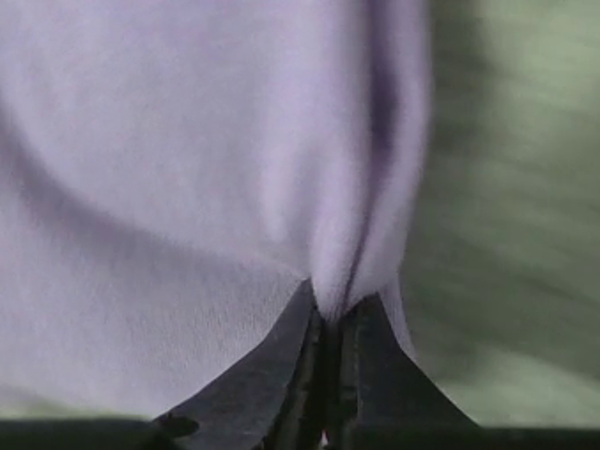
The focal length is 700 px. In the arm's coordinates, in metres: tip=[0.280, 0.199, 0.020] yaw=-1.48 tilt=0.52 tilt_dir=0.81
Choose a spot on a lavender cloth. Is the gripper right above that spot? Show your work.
Lavender cloth: pixel (108, 78)
Where the gripper would land: (354, 279)
Offset right in the picture ≈ -0.054 m
Offset up in the picture ≈ 0.041 m
Picture right, in the arm's axes = (cos(yaw), sin(yaw)) = (cos(-1.48), sin(-1.48)) = (0.091, -0.996)
Picture up, in the arm's axes = (-sin(yaw), cos(yaw)) = (0.996, 0.091)
Move = offset right × picture right + offset up × picture up = -0.054 × (0.091, -0.996) + 0.041 × (0.996, 0.091) = (0.036, 0.058) m
Goal = tip + move = (0.280, 0.199) + (0.036, 0.058) = (0.316, 0.257) m
Length of the move = √(0.036² + 0.058²) = 0.068 m
Lined up (within 0.02 m)? 0.068 ≥ 0.02, so no
